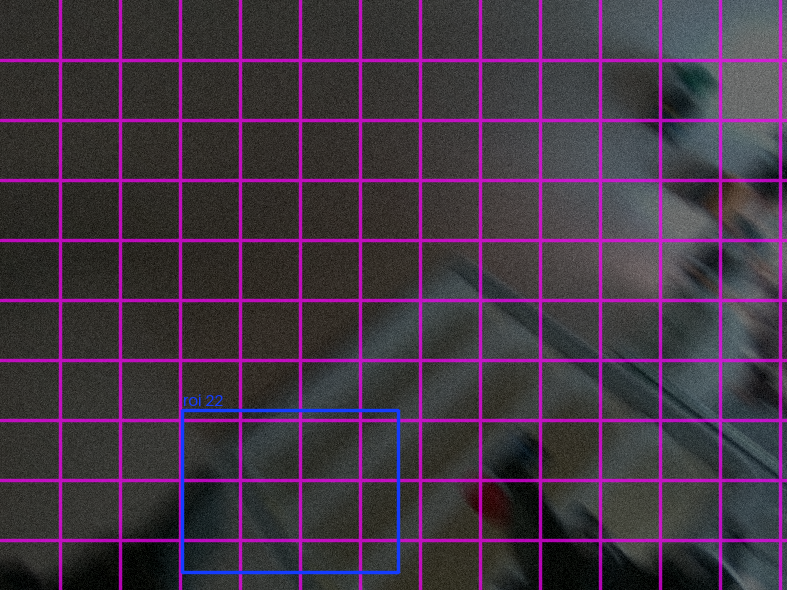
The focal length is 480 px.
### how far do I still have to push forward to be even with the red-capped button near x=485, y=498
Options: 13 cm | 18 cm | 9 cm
18 cm

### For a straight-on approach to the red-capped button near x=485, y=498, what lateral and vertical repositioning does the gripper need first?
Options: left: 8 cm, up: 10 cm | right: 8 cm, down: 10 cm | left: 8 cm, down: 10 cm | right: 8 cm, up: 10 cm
right: 8 cm, down: 10 cm

